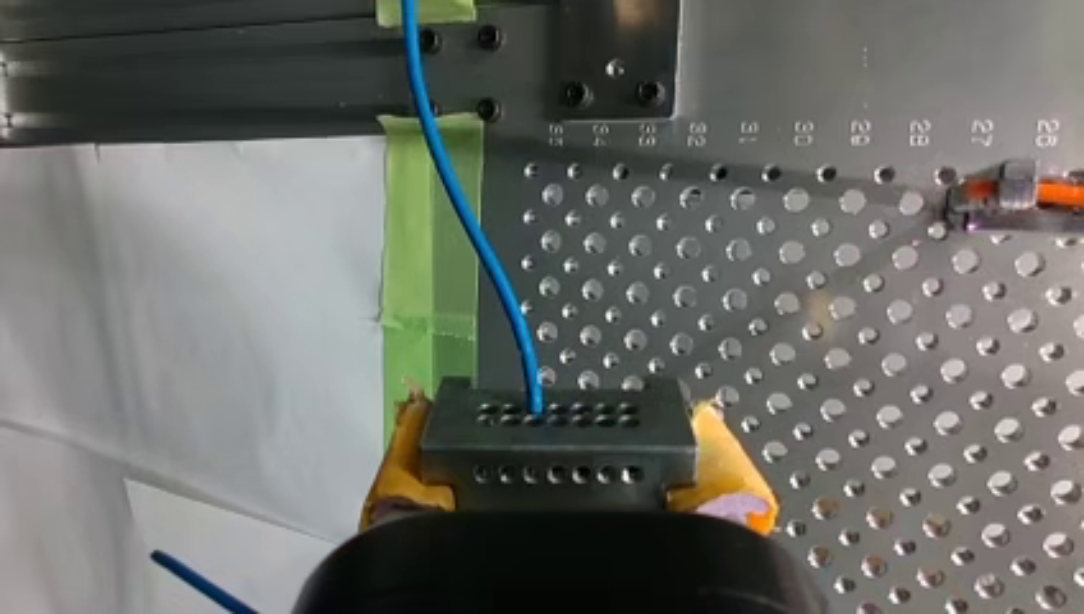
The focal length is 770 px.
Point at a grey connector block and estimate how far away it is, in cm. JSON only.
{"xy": [558, 428], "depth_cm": 11.7}
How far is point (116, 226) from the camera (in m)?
0.437
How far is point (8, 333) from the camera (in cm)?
49.4
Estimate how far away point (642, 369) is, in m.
0.327
